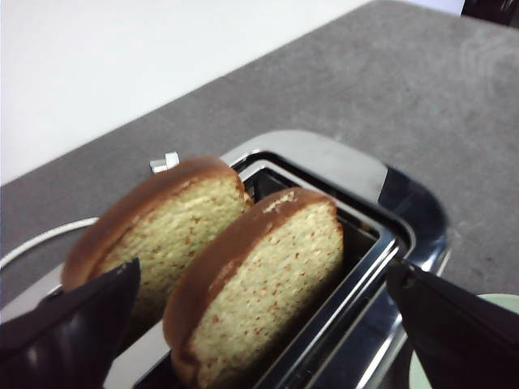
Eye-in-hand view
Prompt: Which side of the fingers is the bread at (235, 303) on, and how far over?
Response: left 1.3 cm

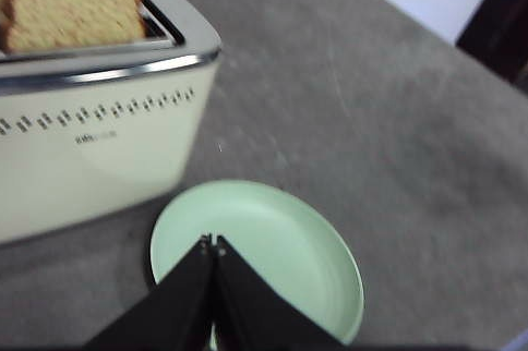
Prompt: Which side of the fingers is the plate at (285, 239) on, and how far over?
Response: right 7.5 cm

